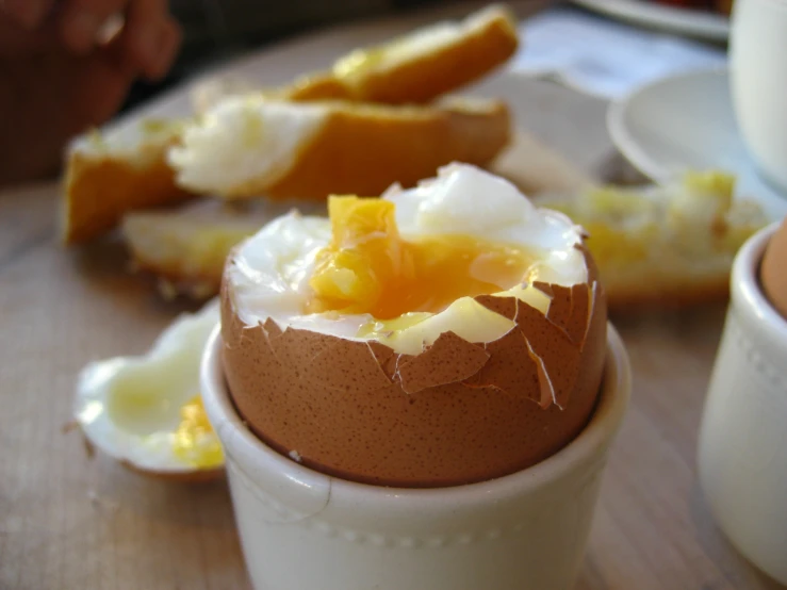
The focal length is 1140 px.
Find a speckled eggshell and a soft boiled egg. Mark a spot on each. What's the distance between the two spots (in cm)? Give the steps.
Speckled eggshell: at (423, 391), depth ≈ 12.5 cm
Soft boiled egg: at (416, 333), depth ≈ 12.5 cm
Gap across the image ≈ 0.6 cm
Depth gap = 12.5 - 12.5 = 0.0 cm
Distance = √(gap across the image² + depth gap²) = √(0.6² + 0.0²) = 0.6 cm
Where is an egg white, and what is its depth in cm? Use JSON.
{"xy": [416, 215], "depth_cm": 14.7}
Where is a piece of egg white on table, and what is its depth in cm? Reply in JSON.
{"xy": [154, 405], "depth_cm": 19.4}
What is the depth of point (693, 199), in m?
0.225
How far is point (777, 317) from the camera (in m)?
0.148
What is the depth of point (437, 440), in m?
0.128
